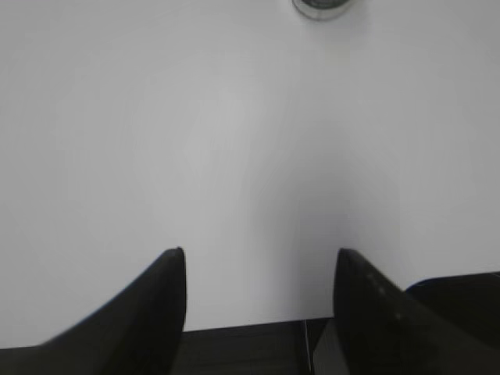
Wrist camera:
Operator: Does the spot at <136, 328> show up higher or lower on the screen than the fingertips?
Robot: In the 2D image, the spot at <136, 328> appears lower than the fingertips.
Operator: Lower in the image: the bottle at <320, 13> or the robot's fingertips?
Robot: In the image, the robot's fingertips appear lower than the bottle at <320, 13>.
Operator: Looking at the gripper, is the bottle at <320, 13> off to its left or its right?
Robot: Going by the photo, right.
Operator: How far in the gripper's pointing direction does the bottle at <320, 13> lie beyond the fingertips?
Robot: Roughly 27.6 cm.
